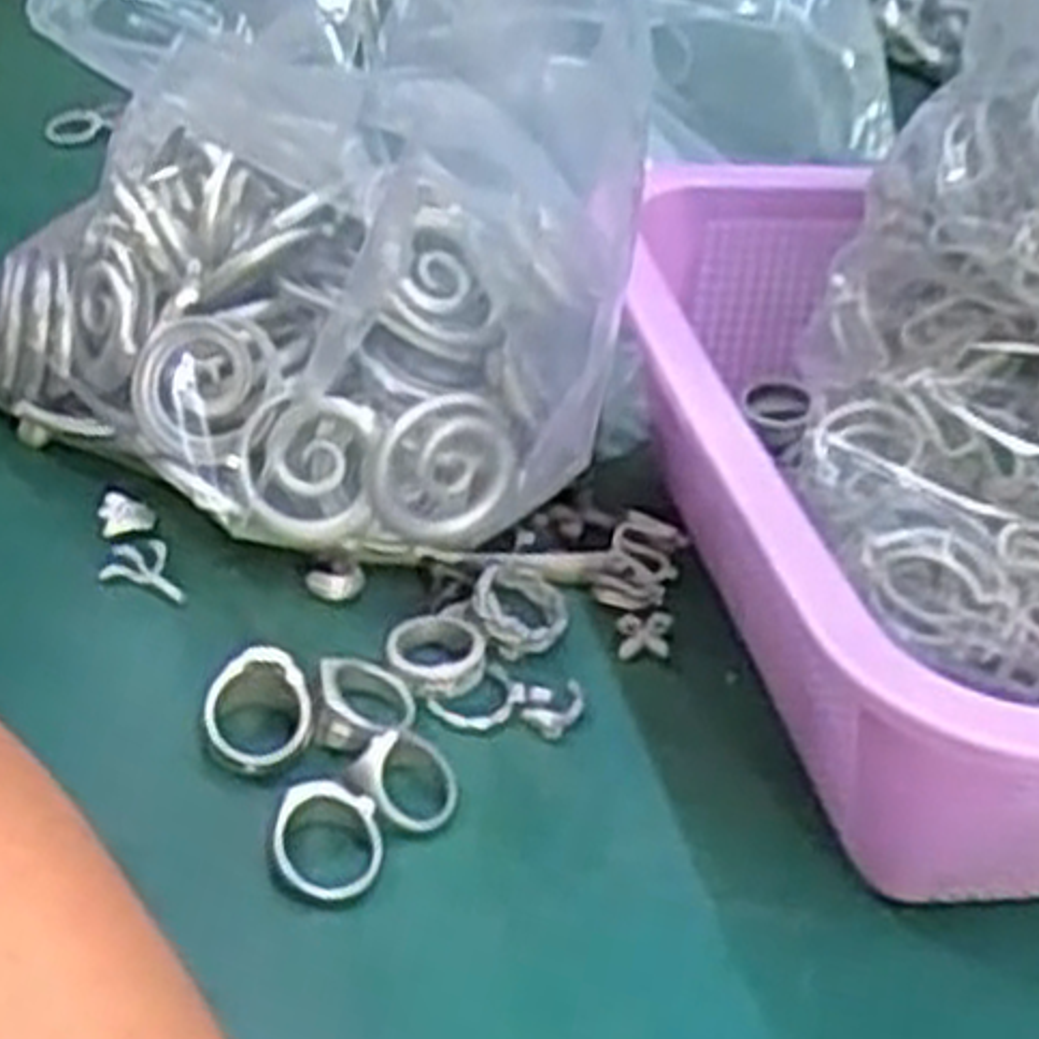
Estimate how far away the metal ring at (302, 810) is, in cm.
35.6
